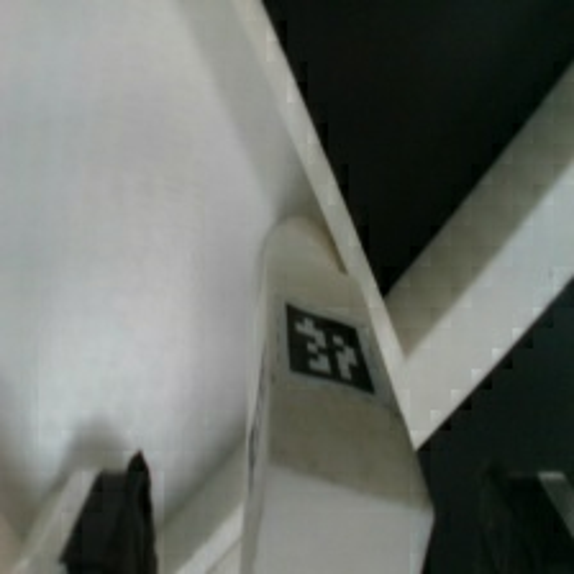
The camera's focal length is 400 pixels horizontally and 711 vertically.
[request] So how far away from us is the black-and-white square tag seen at [326, 347] in this picture, in centimeters?
[reply] about 10.1 cm
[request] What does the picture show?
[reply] A close, blurry view of a pale beam with a square patterned marker on it, beside a flat panel and other pale bars, with a dark background at the right.
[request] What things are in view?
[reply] White panel, pale beams, square marker, black gripper parts
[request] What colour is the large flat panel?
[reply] White or light grey
